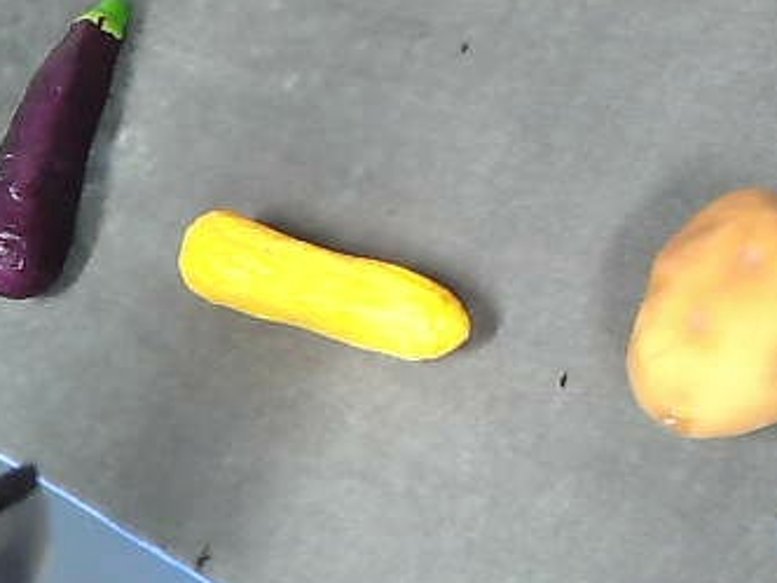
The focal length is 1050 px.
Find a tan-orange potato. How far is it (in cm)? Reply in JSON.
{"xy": [740, 314], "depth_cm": 32.9}
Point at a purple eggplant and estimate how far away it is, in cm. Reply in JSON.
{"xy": [52, 153], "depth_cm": 49.3}
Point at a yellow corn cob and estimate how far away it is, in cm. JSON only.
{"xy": [324, 286], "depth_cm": 41.2}
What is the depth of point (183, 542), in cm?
43.2
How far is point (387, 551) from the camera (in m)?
0.402
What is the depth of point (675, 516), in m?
0.372
